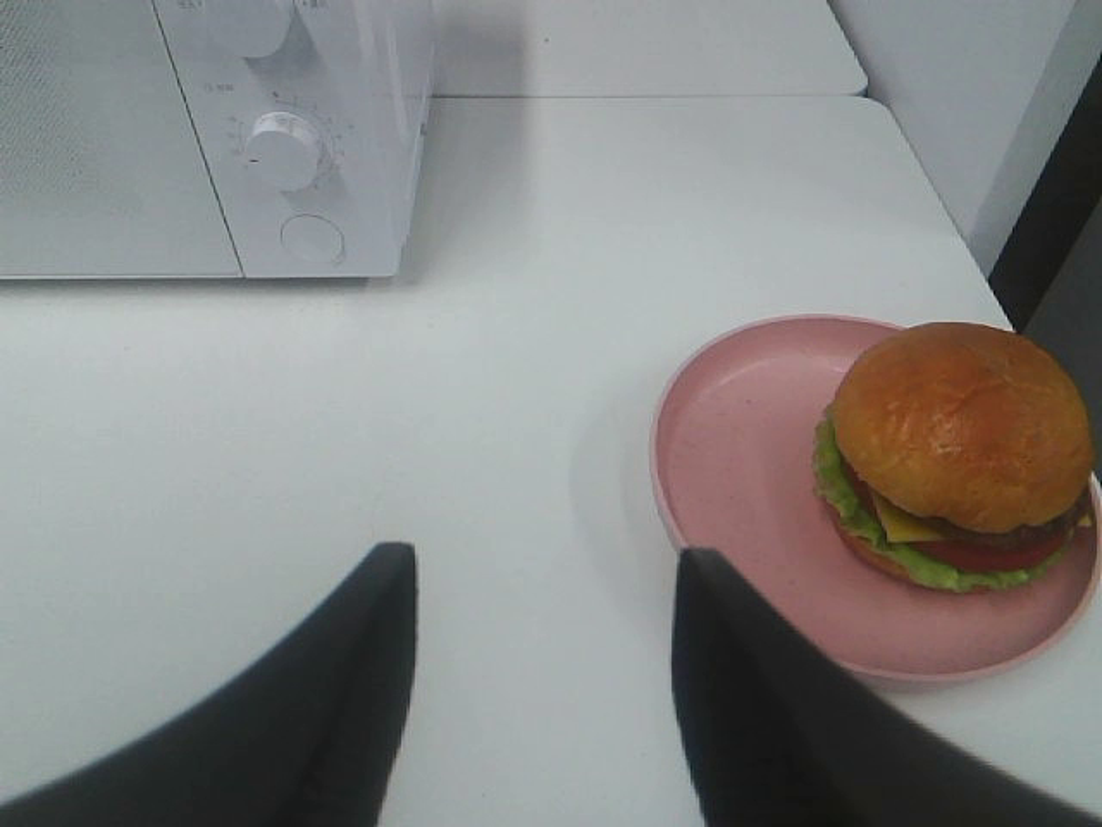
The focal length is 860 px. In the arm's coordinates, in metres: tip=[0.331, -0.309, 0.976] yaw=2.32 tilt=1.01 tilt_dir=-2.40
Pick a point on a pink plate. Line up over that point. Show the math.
Pink plate: at (741, 452)
Spot straight below the gripper: below the picture
Error right in the picture ≈ 0.106 m
Error up in the picture ≈ 0.183 m
Picture right, in the arm's axes = (cos(yaw), sin(yaw)) = (cos(2.32), sin(2.32)) = (-0.681, 0.732)
Picture up, in the arm's axes = (-sin(yaw), cos(yaw)) = (-0.732, -0.681)
Move = error right × picture right + error up × picture up = 0.106 × (-0.681, 0.732) + 0.183 × (-0.732, -0.681) = (-0.206, -0.047) m
Goal = tip + move = (0.331, -0.309) + (-0.206, -0.047) = (0.125, -0.356) m
Length of the move = √((-0.206)² + (-0.047)²) = 0.211 m
Lined up already (within 0.02 m)? 0.211 ≥ 0.02, so no
